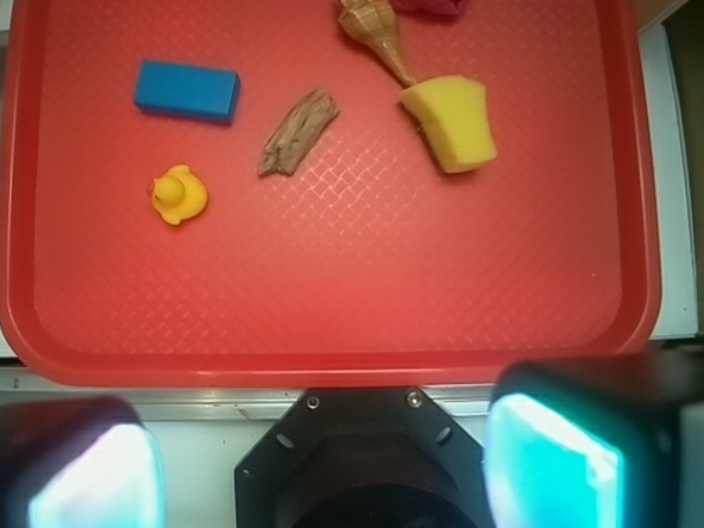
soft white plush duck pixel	No soft white plush duck in view
point (597, 266) z distance from camera	30.0 cm
point-to-point distance point (584, 94)–point (92, 24)	33.1 cm
pixel of the duck	(179, 194)
